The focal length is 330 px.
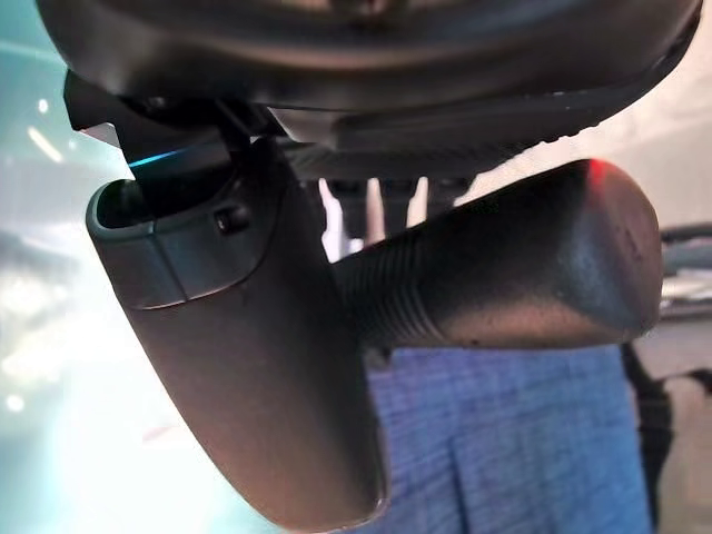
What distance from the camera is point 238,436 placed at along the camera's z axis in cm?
7.4

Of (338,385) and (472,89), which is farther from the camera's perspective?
(338,385)

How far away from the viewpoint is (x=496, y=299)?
0.068 meters

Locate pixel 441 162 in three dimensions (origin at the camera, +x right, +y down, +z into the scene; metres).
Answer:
(0.020, -0.026, 0.078)

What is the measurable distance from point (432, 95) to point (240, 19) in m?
0.027

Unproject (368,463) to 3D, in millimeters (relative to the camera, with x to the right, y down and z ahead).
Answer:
(4, 46, 83)

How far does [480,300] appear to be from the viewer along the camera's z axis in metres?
0.070

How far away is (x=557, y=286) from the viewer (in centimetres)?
6.2

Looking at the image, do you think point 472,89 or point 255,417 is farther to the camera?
point 255,417

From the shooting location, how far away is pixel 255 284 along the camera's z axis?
0.060 metres

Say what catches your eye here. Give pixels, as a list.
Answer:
- handle (501, 268)

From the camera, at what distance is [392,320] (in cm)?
8.3

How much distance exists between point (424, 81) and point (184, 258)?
0.047 m

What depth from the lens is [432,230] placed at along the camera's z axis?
0.257 ft

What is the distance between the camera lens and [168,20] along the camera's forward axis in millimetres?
41

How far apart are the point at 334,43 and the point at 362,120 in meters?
0.014

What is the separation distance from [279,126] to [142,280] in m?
0.036
